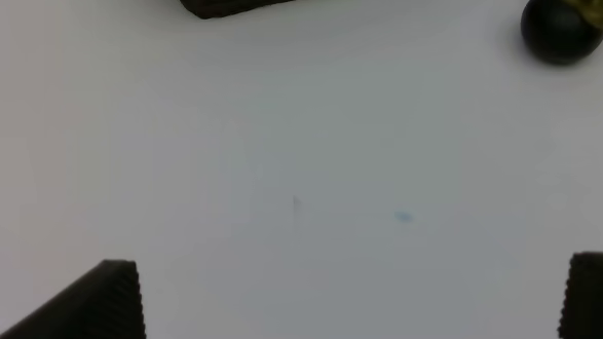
approach-axis distance from the gripper tips to the mangosteen @ x=561, y=29 = 35.4 centimeters
